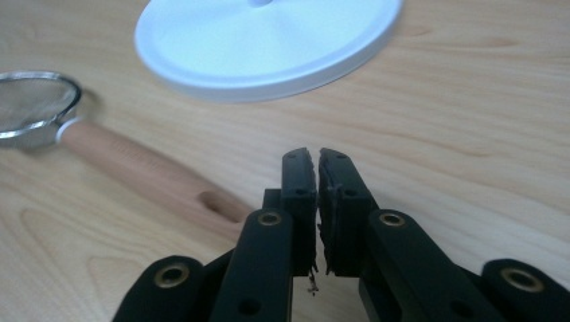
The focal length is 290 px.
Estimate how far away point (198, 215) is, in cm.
12.8
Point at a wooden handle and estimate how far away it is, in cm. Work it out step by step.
Position in the image: (155, 176)
Opposite edges: (144, 195), (163, 155)
Span in the image = √((163 − 144)² + (195 − 155)²) = 44 px
True span ≈ 2.1 cm
Depth = focal length × true span ÷ span in the image = 290 × 2.1 ÷ 44 = 13.8 cm
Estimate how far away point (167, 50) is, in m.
0.213
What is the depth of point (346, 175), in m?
0.087
